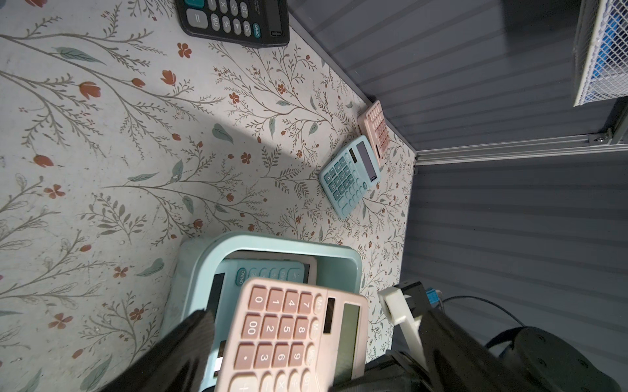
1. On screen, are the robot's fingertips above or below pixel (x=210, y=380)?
above
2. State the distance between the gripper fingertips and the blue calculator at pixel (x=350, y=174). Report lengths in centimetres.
approx. 40.2 centimetres
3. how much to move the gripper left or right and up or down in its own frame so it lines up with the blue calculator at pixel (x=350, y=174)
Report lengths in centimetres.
8.0 centimetres to the right, then 9.0 centimetres down
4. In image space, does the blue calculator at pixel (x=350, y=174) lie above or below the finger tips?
above
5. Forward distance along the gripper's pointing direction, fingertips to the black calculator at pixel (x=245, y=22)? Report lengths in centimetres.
approx. 30.7 centimetres
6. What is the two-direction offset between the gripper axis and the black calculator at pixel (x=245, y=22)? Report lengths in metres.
0.092 metres to the left, then 0.150 metres up
